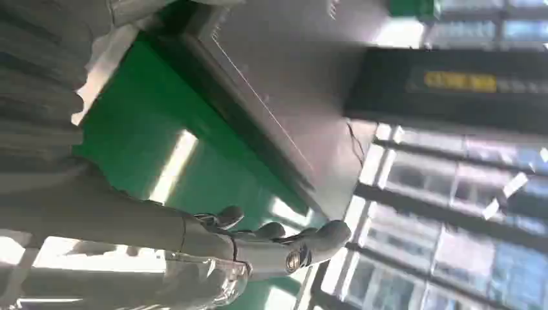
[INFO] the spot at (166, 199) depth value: 349 mm.
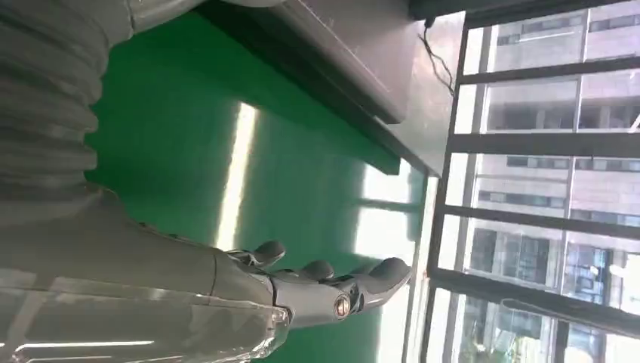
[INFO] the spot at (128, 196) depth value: 260 mm.
